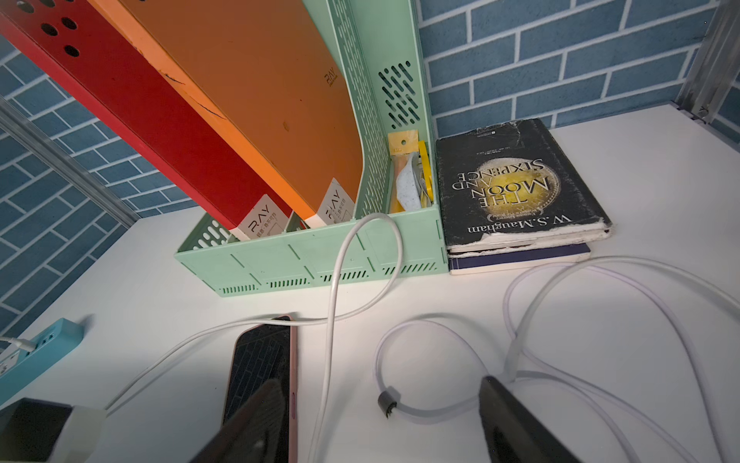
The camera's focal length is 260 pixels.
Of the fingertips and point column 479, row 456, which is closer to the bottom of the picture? Point column 479, row 456 is nearer the bottom of the picture than the fingertips.
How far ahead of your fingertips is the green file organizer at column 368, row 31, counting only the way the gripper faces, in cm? 37.7 cm ahead.
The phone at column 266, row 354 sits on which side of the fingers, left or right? The answer is left.
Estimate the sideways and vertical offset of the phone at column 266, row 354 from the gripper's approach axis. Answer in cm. In the gripper's own frame, pointing the fingers straight at the phone at column 266, row 354 calls for a shift of 12.1 cm to the left and 14.6 cm down.
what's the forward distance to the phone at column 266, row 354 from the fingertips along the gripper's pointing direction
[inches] Still 5.6 in.
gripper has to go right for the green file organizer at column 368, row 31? no
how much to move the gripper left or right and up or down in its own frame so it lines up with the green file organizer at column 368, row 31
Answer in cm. Move 1.1 cm to the left and 16.8 cm up.
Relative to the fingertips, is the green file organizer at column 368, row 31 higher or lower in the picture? In the picture, the green file organizer at column 368, row 31 appears higher than the fingertips.
